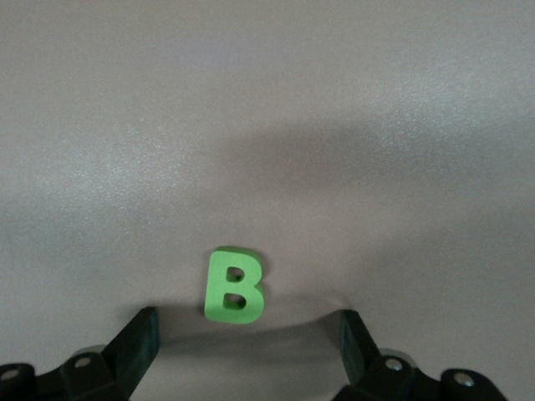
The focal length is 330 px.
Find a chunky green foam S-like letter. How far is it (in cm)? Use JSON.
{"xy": [235, 296], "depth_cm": 14.0}
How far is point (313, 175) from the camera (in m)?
0.136
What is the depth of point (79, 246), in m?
0.140
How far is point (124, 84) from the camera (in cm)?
13.2
